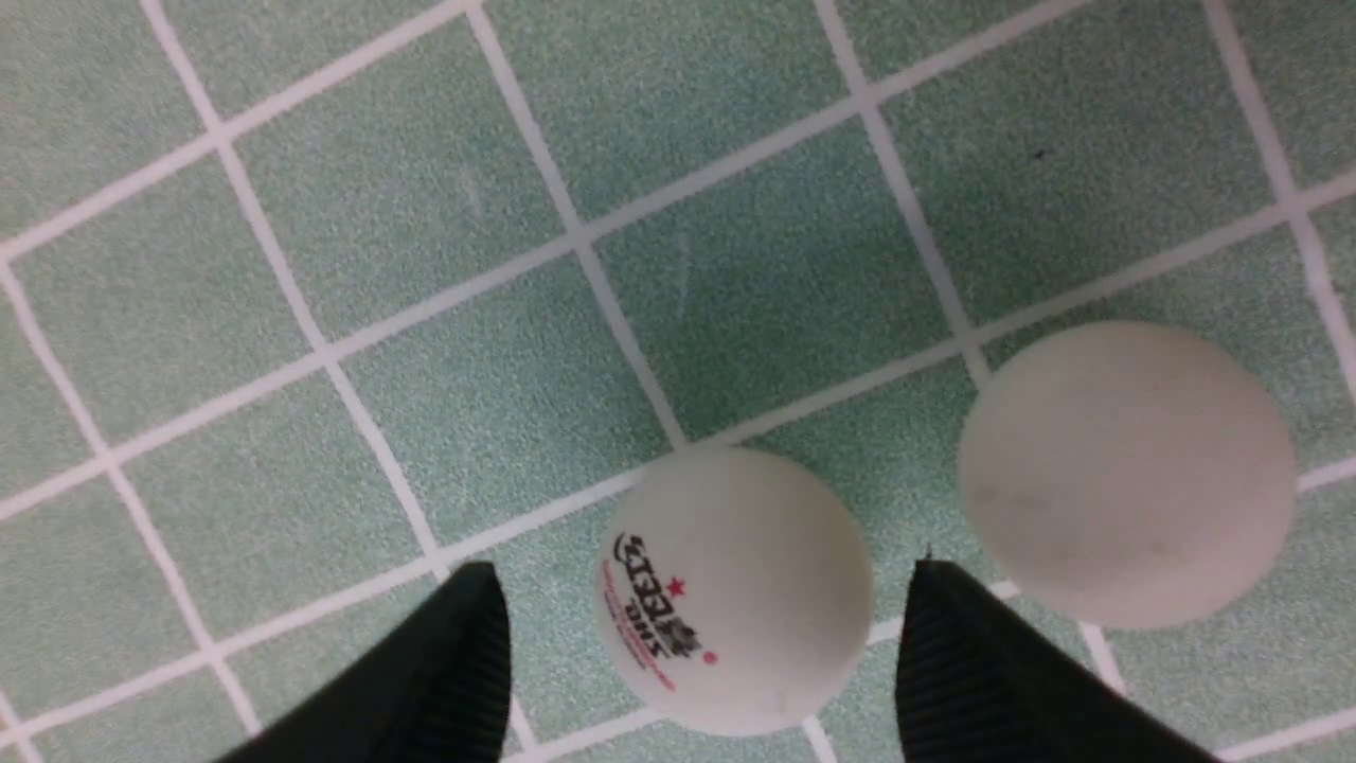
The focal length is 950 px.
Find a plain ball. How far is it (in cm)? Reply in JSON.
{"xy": [1129, 472], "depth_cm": 11.1}
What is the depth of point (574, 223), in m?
0.151
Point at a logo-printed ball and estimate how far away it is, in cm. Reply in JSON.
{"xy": [730, 593], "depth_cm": 11.8}
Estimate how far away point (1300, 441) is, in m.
0.141
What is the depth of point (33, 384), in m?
0.169
